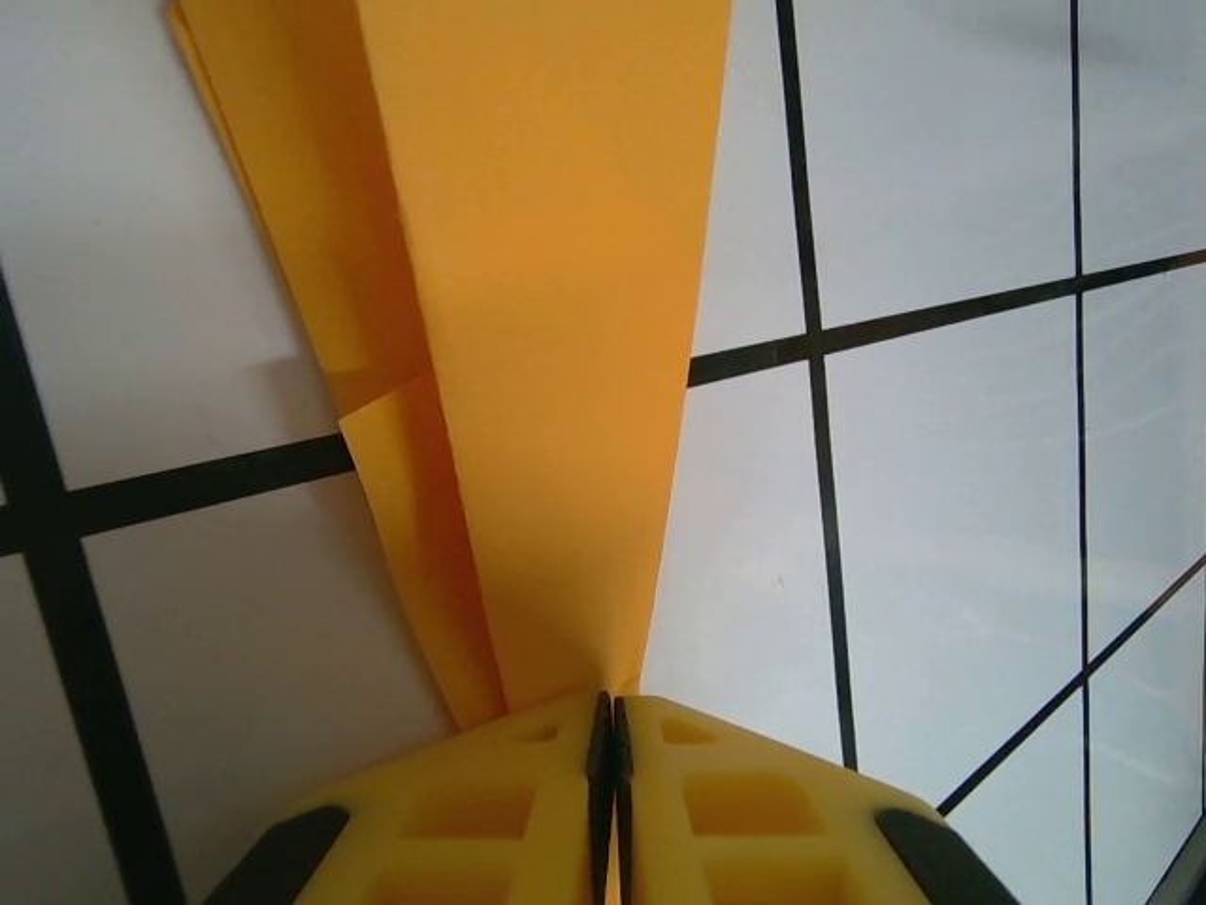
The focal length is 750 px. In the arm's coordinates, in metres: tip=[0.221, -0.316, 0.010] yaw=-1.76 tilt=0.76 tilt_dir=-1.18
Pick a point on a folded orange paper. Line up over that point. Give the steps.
Folded orange paper: pixel (547, 340)
Where the gripper would land: (595, 720)
Gap right in the image: about -0.010 m
Gap up in the image: about 0.048 m
Image right, in the arm's axes = (cos(yaw), sin(yaw)) = (cos(-1.76), sin(-1.76)) = (-0.188, -0.982)
Image up, in the arm's axes = (-sin(yaw), cos(yaw)) = (0.982, -0.188)
Move = gap right * image right + gap up * image up = -0.010 * (-0.188, -0.982) + 0.048 * (0.982, -0.188) = (0.049, 0.001) m
Goal = tip + move = (0.221, -0.316) + (0.049, 0.001) = (0.270, -0.315) m
Length of the move = sqrt(0.049^2 + 0.001^2) = 0.049 m
Lined up before the move (within 0.02 m)? 0.049 >= 0.02, so no
